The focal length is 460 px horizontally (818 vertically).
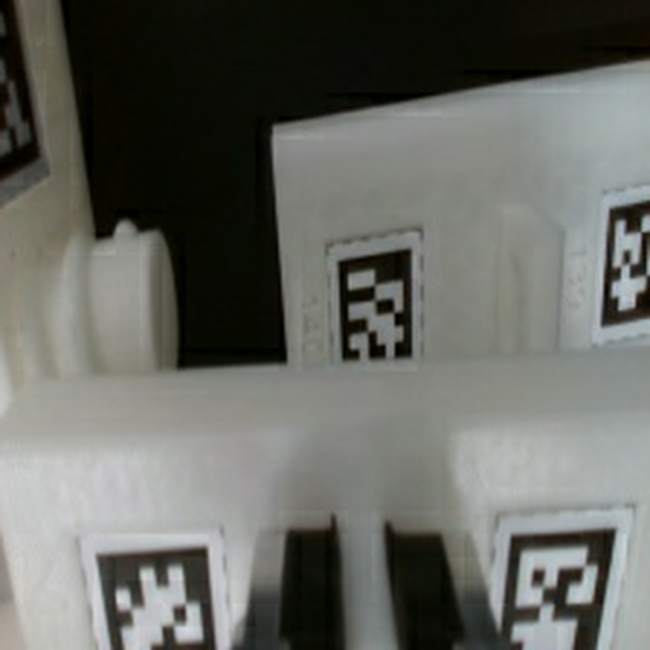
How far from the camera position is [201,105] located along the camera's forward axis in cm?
12.3

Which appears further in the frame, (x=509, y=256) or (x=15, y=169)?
(x=509, y=256)

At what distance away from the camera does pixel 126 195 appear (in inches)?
4.95

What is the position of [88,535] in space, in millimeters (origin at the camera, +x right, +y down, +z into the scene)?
(-38, 19, 72)

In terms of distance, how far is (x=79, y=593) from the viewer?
0.07m

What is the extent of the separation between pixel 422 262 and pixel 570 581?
0.195 feet

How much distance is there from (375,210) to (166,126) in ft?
0.19

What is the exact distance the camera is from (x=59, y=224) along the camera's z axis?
107mm

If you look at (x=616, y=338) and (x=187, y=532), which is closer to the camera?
(x=187, y=532)

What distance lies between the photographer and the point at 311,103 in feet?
0.41

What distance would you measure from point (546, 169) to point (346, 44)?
0.06 meters

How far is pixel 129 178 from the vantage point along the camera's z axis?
0.410ft

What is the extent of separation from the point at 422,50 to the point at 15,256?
3.88 inches

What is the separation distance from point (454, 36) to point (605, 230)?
51 millimetres

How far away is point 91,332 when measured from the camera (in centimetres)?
9.1

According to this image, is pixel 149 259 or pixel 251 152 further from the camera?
pixel 251 152

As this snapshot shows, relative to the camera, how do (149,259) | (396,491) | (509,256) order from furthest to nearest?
(509,256) > (149,259) > (396,491)

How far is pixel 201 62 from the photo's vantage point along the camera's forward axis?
0.395ft

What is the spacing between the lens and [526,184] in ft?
0.40

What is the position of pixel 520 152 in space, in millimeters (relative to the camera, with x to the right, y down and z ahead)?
(50, -24, 119)

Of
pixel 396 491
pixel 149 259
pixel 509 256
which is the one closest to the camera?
pixel 396 491

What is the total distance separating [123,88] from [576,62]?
0.401ft

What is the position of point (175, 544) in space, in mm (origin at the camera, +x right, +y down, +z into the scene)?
(-25, 20, 73)
